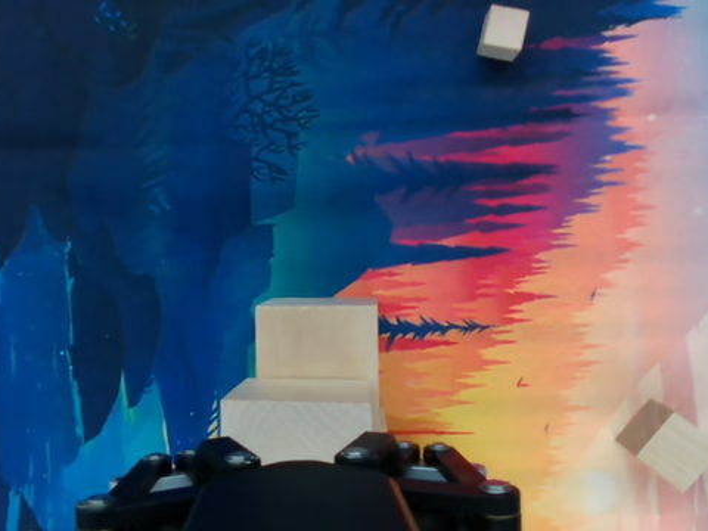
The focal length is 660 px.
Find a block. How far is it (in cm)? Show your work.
Pixel: (497, 39)
Edges: (482, 28), (524, 38)
Apparent size = sqrt((524 - 482)^2 + (38 - 28)^2) = 43 px
Physical size ≈ 2.2 cm
Depth = focal length * physical size / apparent size = 660 * 2.2 / 43 = 33.8 cm
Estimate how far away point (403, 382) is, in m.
0.37
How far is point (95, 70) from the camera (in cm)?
38.3
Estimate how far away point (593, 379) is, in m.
0.36
